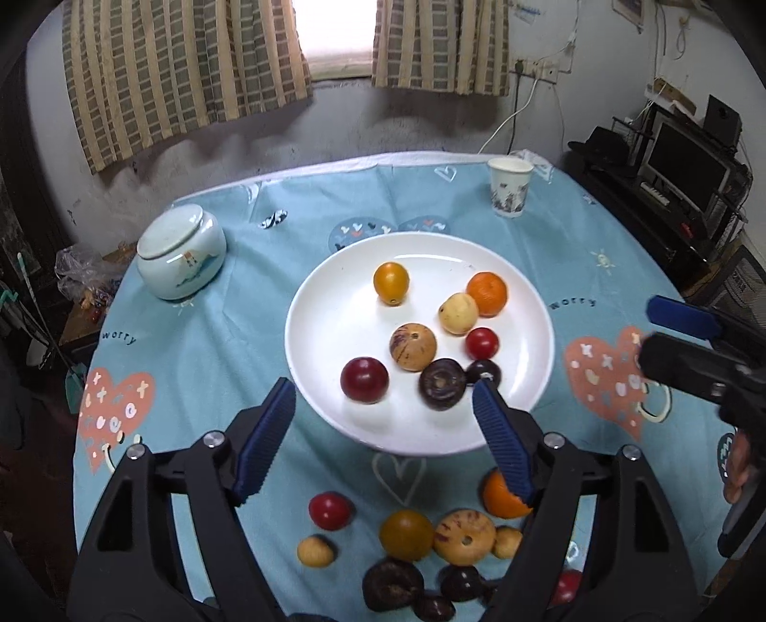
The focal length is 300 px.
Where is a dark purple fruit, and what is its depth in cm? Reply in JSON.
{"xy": [442, 384], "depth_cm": 22.5}
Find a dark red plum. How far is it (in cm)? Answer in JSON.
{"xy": [364, 381], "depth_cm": 21.8}
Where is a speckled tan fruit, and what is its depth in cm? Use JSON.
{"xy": [413, 347], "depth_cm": 23.7}
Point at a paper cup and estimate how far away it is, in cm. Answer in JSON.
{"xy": [510, 188], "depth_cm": 38.1}
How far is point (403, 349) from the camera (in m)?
0.237
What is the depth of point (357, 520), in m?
0.178
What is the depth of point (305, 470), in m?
0.202
